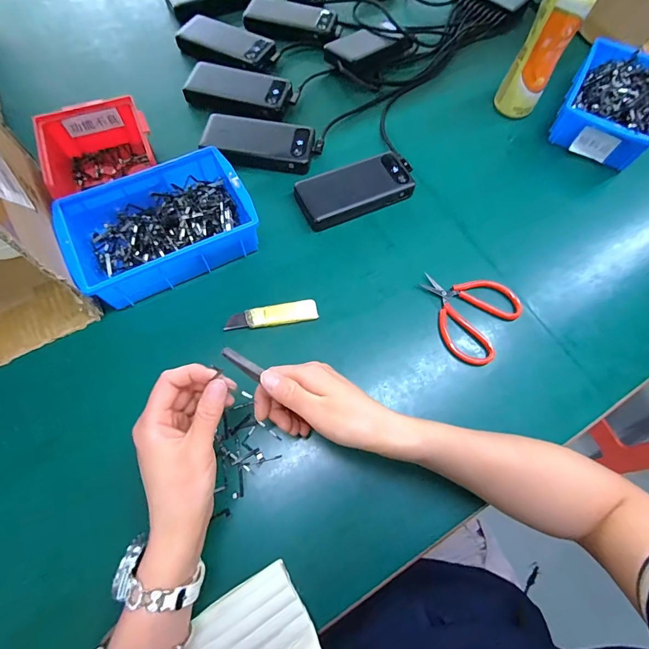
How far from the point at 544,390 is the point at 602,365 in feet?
0.282

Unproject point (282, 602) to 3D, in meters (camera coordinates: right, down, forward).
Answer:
(-0.036, 0.238, 0.335)

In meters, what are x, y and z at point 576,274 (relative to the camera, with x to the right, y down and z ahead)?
(0.334, -0.067, 0.482)

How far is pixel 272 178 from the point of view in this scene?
52.1cm

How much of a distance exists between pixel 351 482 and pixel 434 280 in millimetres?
255

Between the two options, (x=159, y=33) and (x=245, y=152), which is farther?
(x=159, y=33)

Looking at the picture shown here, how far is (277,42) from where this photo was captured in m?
0.632

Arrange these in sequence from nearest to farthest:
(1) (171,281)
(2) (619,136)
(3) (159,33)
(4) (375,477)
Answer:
1. (4) (375,477)
2. (1) (171,281)
3. (2) (619,136)
4. (3) (159,33)

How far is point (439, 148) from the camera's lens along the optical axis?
57.2cm

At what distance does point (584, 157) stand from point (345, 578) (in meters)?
0.663

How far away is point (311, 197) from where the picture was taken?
476mm

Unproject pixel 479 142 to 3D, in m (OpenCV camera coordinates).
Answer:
(0.256, -0.300, 0.592)

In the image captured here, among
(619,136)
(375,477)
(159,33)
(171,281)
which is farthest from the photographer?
(159,33)

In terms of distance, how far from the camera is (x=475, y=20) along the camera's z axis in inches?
26.70

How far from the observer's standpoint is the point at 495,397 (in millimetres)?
421

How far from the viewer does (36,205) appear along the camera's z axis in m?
0.402

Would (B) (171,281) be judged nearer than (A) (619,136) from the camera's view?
Yes

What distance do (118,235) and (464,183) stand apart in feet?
1.646

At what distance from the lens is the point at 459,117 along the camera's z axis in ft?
1.967

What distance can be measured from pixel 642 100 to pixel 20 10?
1.076m

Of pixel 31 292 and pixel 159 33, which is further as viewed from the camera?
pixel 159 33

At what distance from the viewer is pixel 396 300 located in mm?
459

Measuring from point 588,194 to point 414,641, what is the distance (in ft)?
2.123
